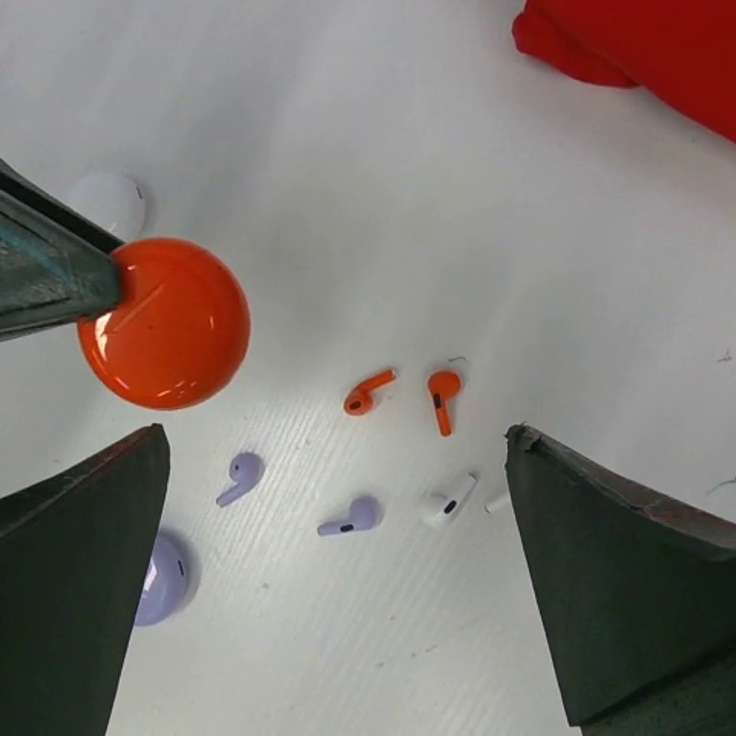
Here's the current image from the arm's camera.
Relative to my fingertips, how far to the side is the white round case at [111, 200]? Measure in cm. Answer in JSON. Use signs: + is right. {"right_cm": -13.3}
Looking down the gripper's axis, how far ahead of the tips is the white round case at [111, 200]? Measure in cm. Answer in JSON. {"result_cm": 21.5}
